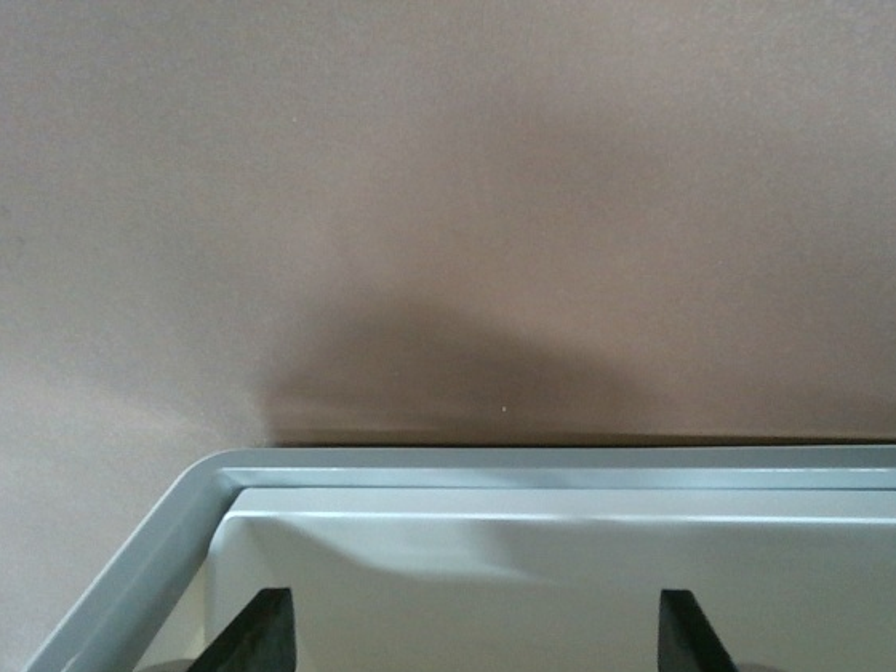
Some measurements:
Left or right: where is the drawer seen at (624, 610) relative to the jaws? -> Right.
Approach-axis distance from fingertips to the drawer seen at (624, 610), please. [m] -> About 0.039 metres.
